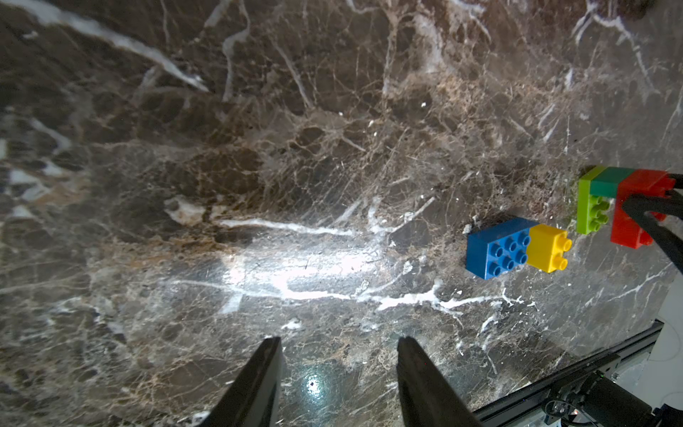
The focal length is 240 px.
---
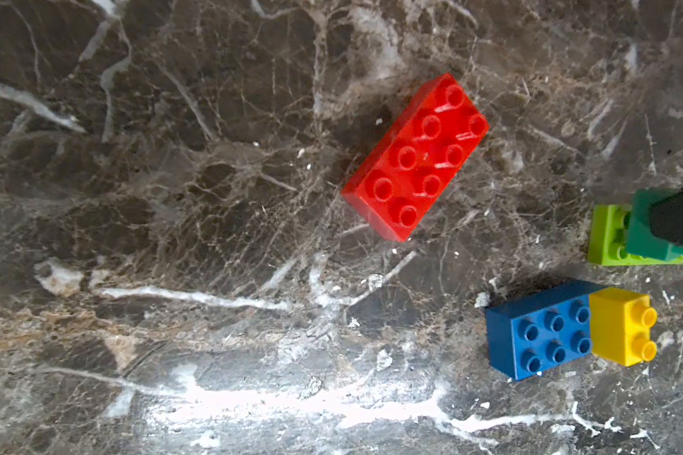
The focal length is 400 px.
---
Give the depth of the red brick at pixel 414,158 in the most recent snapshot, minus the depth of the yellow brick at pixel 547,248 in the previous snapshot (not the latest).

-0.025 metres

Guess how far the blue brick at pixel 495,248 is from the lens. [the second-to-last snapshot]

approx. 0.187 metres

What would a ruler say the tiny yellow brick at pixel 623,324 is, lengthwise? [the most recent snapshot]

approx. 0.035 metres

